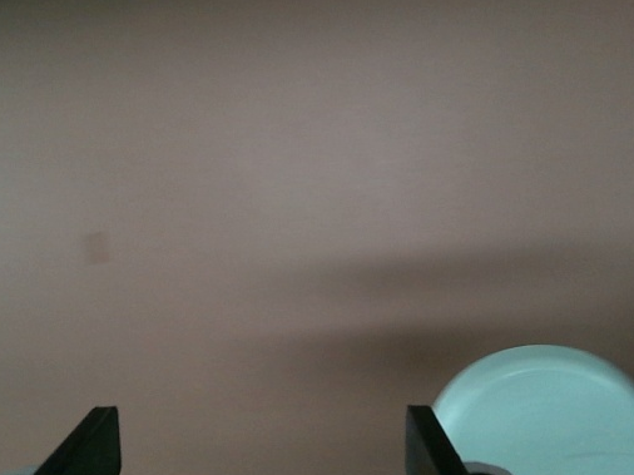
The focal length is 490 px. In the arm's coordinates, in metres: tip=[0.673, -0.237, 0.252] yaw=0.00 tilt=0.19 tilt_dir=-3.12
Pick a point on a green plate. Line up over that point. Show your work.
Green plate: at (551, 430)
Where the gripper would land: (340, 277)
Gap right in the picture ≈ 0.165 m
Gap up in the picture ≈ -0.114 m
Picture right, in the arm's axes = (cos(yaw), sin(yaw)) = (cos(0.00), sin(0.00)) = (1.000, 0.000)
Picture up, in the arm's axes = (-sin(yaw), cos(yaw)) = (0.000, 1.000)
Move = gap right * picture right + gap up * picture up = 0.165 * (1.000, 0.000) + (-0.114) * (0.000, 1.000) = (0.165, -0.114) m
New position = tip + move = (0.673, -0.237) + (0.165, -0.114) = (0.838, -0.351) m
Distance to move = sqrt(0.165^2 + (-0.114)^2) = 0.201 m
Lined up already (within 0.02 m)? 0.201 >= 0.02, so no
